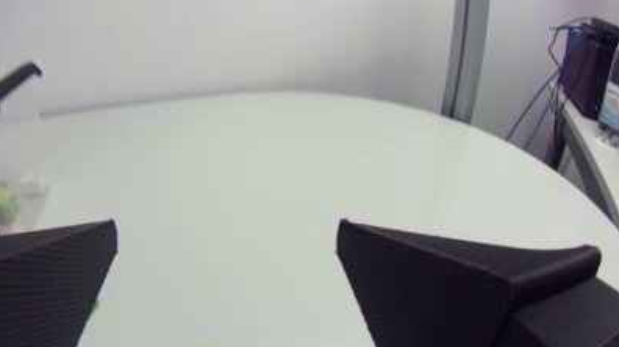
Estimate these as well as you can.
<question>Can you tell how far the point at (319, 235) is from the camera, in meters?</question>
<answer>Looks like 0.380 m.</answer>
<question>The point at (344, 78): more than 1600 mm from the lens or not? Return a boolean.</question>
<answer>false</answer>
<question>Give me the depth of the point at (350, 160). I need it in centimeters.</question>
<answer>Approximately 51.5 cm.</answer>
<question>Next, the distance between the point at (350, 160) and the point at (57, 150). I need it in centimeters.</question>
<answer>~47.3 cm</answer>
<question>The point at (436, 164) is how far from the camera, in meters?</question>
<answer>Maybe 0.519 m.</answer>
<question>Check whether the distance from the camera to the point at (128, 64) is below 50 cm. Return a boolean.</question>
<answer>false</answer>
